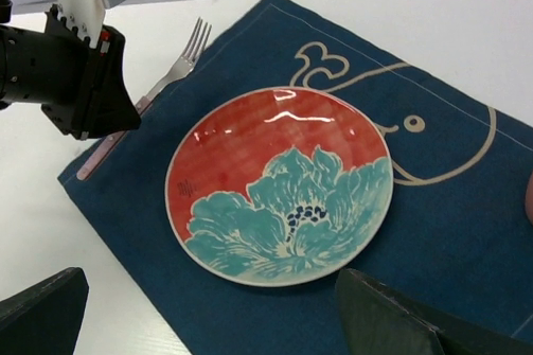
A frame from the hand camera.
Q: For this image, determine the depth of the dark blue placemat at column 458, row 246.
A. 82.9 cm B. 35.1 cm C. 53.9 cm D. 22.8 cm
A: B
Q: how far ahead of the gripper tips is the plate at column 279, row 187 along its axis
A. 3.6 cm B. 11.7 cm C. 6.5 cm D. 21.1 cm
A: D
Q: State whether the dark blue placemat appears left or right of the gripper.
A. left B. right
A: B
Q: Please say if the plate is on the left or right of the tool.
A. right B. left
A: A
